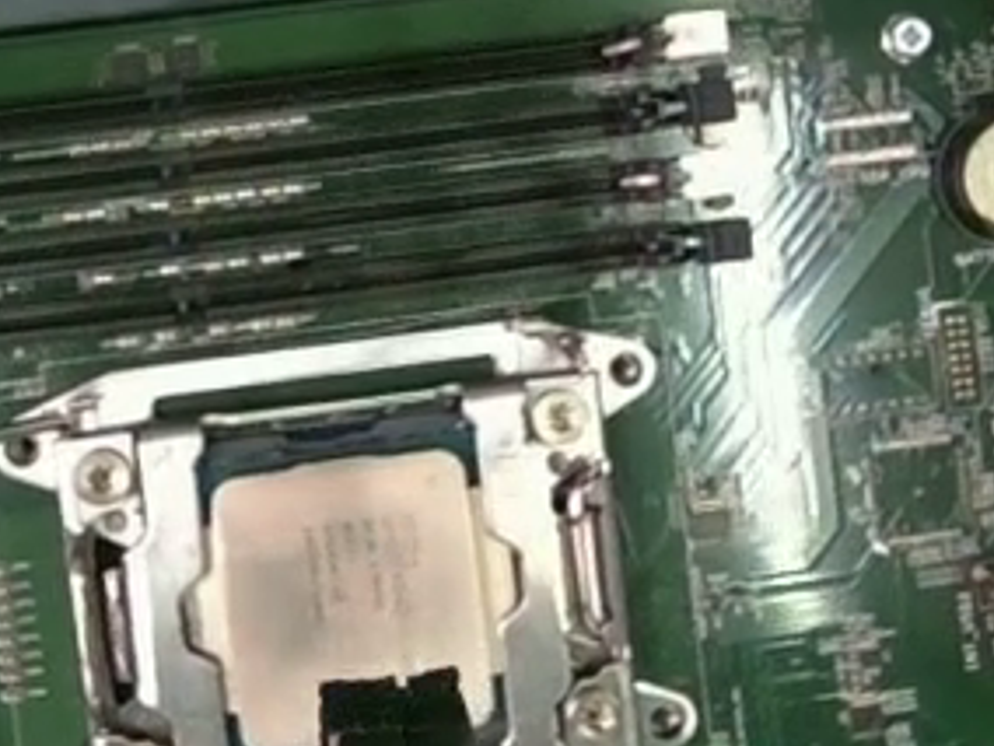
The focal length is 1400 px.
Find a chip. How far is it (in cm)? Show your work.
Position in the image: (348, 565)
Edge pixels: (200, 628), (510, 572)
Size in the image = √((510 - 200)² + (628 - 572)²) = 315 px
True size ≈ 4.7 cm
Depth = focal length · true size / size in the image = 1400 · 4.7 / 315 = 20.9 cm
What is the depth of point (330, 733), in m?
0.14
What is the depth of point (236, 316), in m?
0.21
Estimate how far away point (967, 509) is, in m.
0.22
